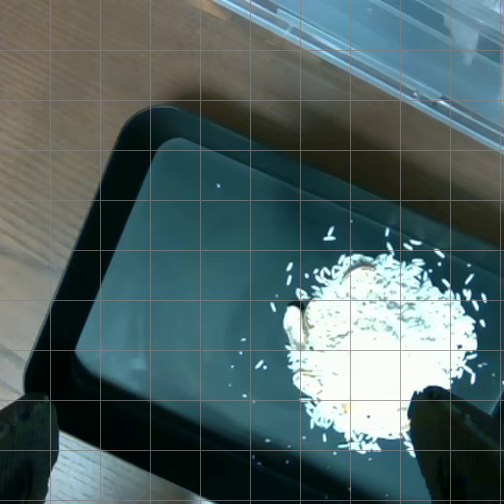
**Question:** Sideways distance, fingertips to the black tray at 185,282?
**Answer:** Left by 1.0 inches

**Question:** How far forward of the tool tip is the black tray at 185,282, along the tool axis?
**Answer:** 6.8 inches

